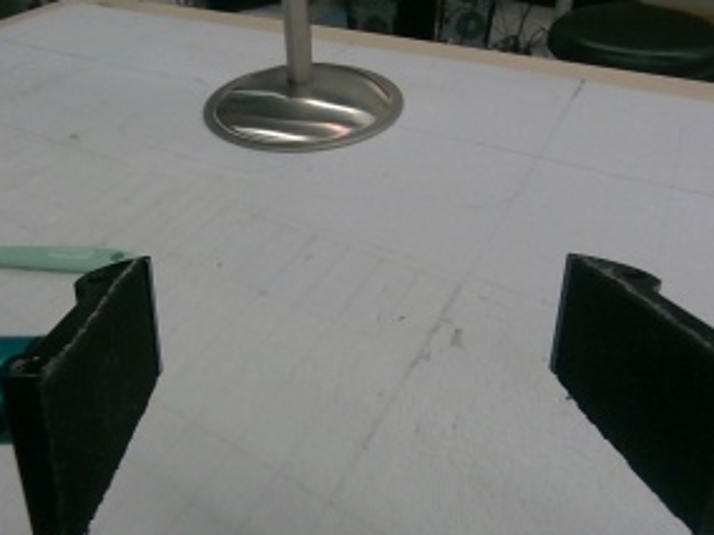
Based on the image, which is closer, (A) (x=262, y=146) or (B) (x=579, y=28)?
(A) (x=262, y=146)

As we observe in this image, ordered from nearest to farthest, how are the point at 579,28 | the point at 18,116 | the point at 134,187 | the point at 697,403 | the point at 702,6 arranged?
the point at 697,403 < the point at 134,187 < the point at 18,116 < the point at 579,28 < the point at 702,6

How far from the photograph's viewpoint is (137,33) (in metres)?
0.548

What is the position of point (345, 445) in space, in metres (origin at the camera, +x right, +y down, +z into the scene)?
(-0.004, 0.064, 0.195)

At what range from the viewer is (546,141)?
1.191 feet

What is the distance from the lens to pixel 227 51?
49.9 cm

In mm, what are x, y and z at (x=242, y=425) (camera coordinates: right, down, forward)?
(-43, 59, 200)

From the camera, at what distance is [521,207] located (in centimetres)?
30.7

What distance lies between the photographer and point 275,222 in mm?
295

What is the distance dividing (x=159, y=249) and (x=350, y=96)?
192 mm

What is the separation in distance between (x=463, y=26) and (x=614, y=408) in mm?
1845

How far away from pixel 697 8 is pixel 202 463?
2.064m

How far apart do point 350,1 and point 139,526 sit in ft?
5.906

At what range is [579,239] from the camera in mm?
286

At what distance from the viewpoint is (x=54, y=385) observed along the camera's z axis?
62 mm

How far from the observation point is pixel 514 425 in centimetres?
20.4

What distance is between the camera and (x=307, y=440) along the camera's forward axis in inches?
7.72

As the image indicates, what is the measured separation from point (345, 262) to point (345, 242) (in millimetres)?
16

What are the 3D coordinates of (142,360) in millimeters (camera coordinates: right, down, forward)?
(-37, 16, 90)

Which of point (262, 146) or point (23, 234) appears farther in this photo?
point (262, 146)

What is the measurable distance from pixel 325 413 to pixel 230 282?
0.285 feet

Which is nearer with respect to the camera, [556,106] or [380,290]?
[380,290]

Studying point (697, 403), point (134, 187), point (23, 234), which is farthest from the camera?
point (134, 187)
